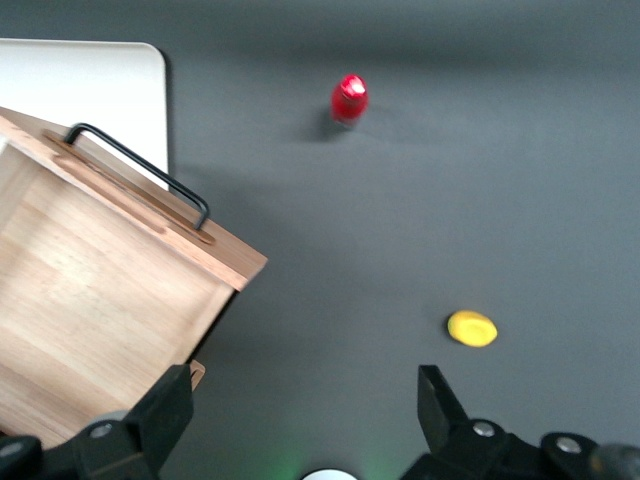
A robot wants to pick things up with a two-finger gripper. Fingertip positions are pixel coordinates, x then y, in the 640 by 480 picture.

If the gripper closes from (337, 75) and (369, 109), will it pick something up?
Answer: Yes

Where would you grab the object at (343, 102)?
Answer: [[329, 97], [374, 91]]

